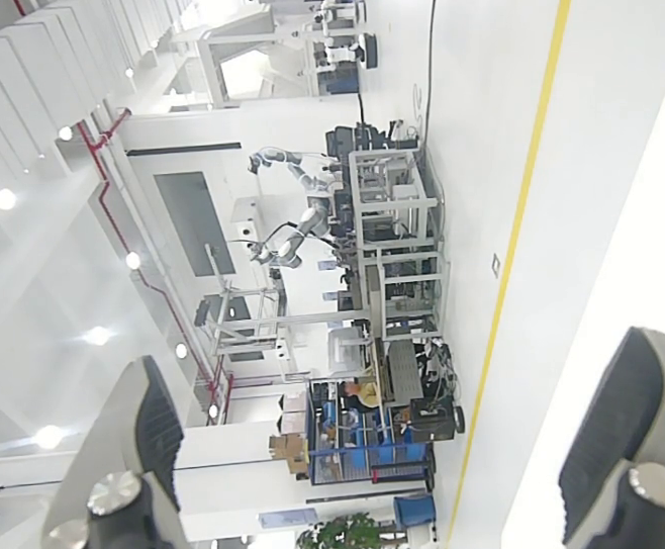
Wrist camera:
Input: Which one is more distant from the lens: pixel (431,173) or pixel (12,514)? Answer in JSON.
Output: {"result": "pixel (12,514)"}
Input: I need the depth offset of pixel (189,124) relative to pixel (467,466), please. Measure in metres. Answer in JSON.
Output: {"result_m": 3.22}
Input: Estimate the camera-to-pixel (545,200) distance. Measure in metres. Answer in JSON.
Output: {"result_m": 2.02}
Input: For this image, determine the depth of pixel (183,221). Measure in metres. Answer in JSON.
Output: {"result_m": 7.40}
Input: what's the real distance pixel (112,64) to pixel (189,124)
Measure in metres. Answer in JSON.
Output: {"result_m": 1.20}
